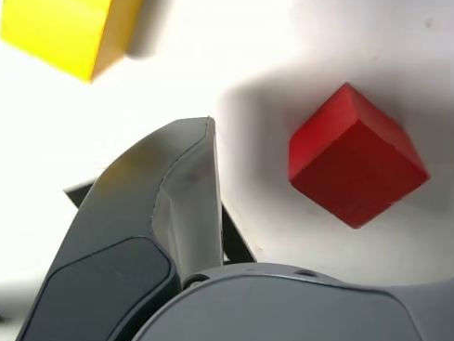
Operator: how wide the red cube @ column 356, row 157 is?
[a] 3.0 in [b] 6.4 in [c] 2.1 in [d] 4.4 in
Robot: c
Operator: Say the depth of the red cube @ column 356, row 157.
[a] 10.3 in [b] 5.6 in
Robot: b
